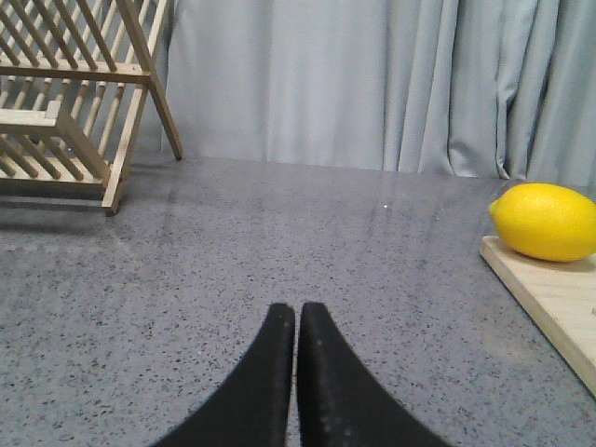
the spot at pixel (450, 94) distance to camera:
732 mm
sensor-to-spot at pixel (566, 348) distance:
282 mm
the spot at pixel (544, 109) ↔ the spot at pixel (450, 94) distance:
146 mm
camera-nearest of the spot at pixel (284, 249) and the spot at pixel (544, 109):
The spot at pixel (284, 249)
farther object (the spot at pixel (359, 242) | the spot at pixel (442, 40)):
The spot at pixel (442, 40)
